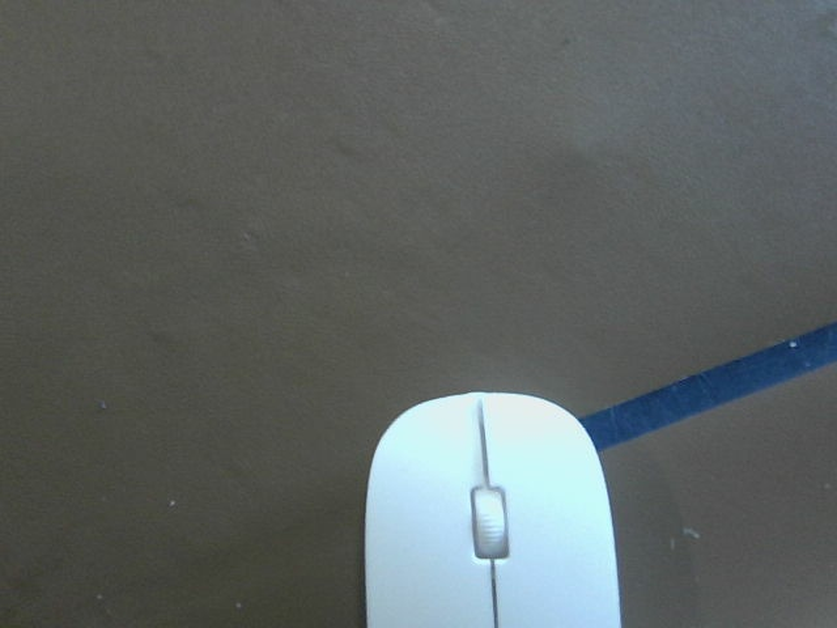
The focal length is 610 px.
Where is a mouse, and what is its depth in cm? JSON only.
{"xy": [432, 523], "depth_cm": 13.5}
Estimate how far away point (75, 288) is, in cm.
15.6
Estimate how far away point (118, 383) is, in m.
0.16
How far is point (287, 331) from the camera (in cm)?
15.7
